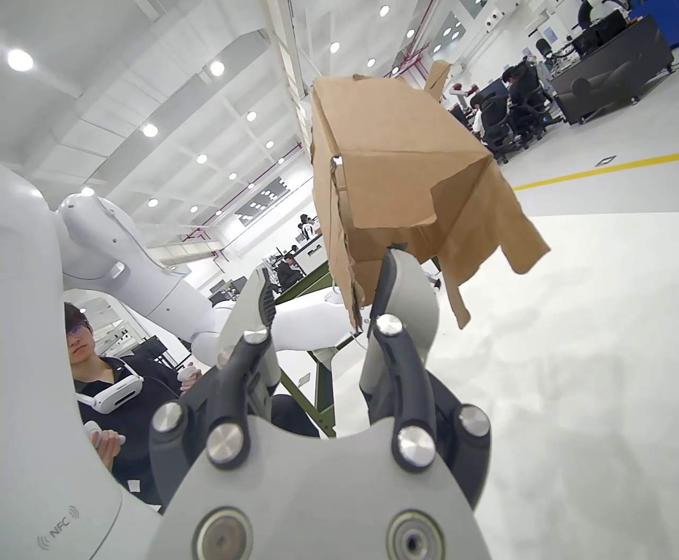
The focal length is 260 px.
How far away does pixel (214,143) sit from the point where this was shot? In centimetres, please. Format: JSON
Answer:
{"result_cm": 494.9}
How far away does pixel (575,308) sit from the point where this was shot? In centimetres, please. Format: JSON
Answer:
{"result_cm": 30.0}
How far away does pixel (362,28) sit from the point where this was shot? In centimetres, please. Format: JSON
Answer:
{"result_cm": 446.6}
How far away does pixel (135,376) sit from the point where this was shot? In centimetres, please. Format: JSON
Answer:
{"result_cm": 87.1}
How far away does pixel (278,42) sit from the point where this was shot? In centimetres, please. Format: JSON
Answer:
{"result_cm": 360.2}
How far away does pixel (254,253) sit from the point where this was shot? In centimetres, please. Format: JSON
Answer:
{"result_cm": 616.7}
